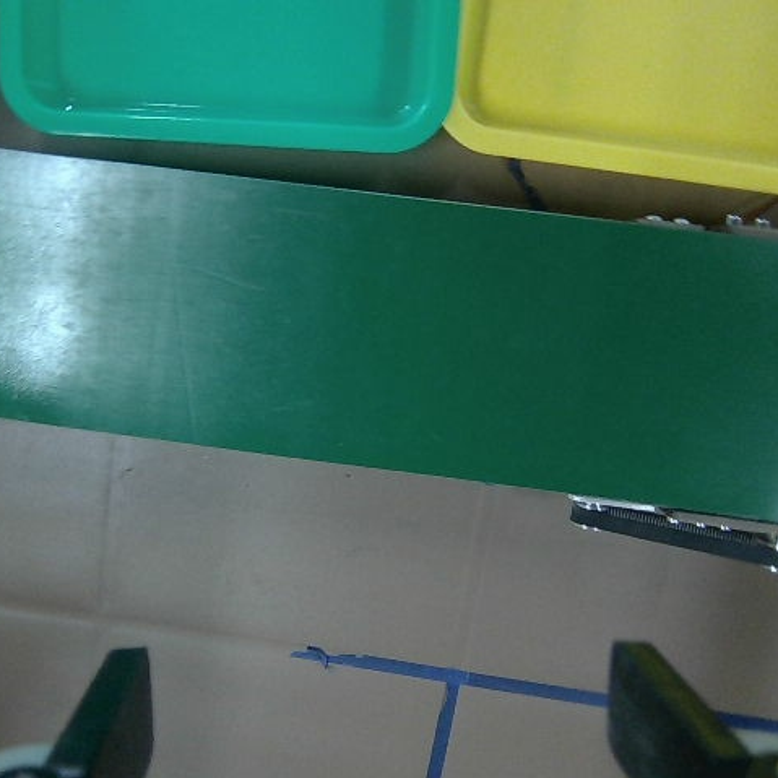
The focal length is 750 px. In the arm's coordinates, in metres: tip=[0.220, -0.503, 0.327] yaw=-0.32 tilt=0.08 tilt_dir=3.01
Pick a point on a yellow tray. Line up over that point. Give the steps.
Yellow tray: pixel (708, 90)
Where the gripper would land: (381, 443)
Gap right in the picture ~ 0.193 m
Gap up in the picture ~ 0.200 m
Picture right, in the arm's axes = (cos(yaw), sin(yaw)) = (cos(-0.32), sin(-0.32)) = (0.949, -0.315)
Picture up, in the arm's axes = (-sin(yaw), cos(yaw)) = (0.315, 0.949)
Move = gap right * picture right + gap up * picture up = 0.193 * (0.949, -0.315) + 0.200 * (0.315, 0.949) = (0.246, 0.129) m
Target = tip + move = (0.220, -0.503) + (0.246, 0.129) = (0.466, -0.374) m
Distance to move = sqrt(0.246**2 + 0.129**2) = 0.278 m
Lined up before the move (within 0.02 m)? 0.278 >= 0.02, so no
